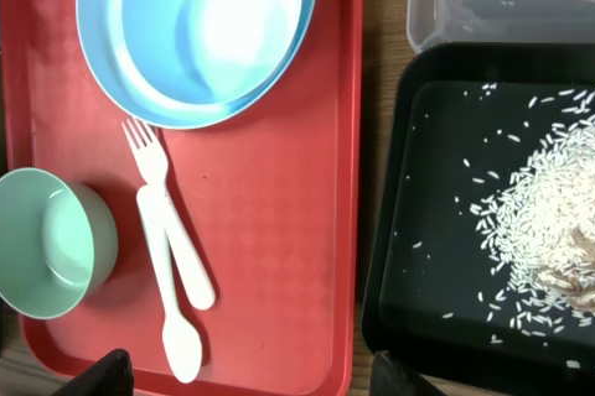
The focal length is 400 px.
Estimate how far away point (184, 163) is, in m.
0.312
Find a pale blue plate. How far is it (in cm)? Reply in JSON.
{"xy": [159, 109], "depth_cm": 30.2}
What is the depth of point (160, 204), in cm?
31.3
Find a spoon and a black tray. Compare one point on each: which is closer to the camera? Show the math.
Spoon: at (181, 335), depth: about 31.8 cm
Black tray: at (443, 345), depth: about 26.2 cm
Depths: 26.2 < 31.8
Closer: black tray
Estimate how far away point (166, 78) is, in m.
0.294
